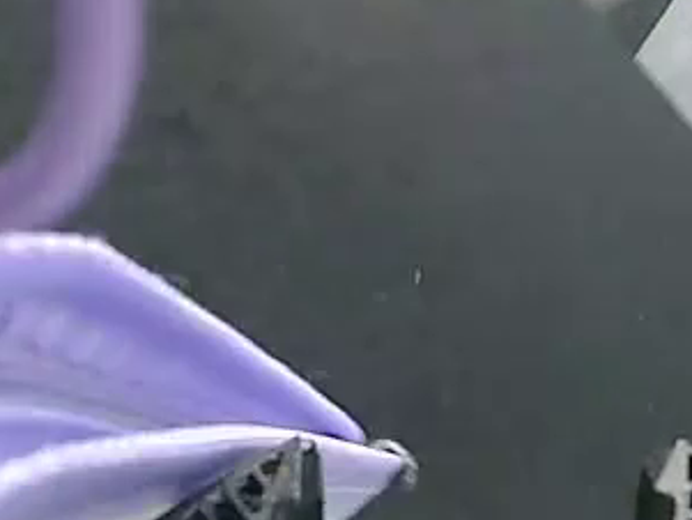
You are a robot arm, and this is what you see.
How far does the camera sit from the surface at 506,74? 50 cm.
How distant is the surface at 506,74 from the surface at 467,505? 23 cm.
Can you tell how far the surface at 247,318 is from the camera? 36 cm.
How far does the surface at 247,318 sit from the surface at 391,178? 10 cm.
